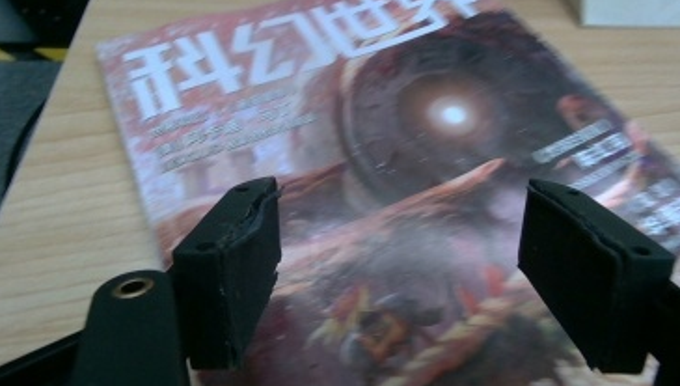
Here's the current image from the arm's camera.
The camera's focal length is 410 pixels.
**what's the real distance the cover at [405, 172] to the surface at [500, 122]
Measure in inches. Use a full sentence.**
A string stretched from the cover at [405, 172] to the surface at [500, 122] would measure 2.0 in.

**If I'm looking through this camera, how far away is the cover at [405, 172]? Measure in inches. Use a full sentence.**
Measured from the camera, the cover at [405, 172] is 6.1 in away.

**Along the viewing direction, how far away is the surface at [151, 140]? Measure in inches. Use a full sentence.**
Relative to the camera, the surface at [151, 140] sits at a depth of 6.3 in.

